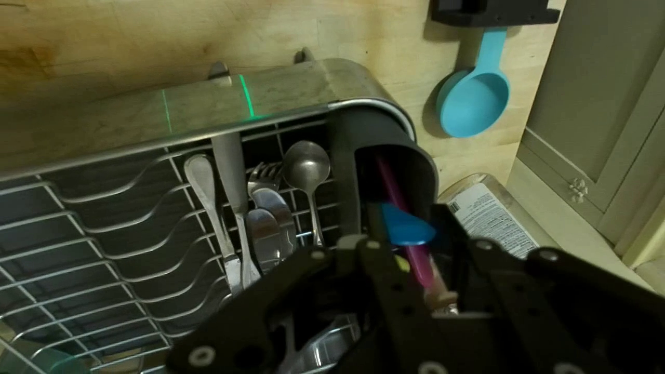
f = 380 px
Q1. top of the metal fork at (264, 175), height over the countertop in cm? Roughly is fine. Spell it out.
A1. six centimetres

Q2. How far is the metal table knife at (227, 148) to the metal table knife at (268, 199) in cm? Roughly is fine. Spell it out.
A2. six centimetres

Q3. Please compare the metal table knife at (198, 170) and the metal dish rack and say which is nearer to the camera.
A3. the metal table knife

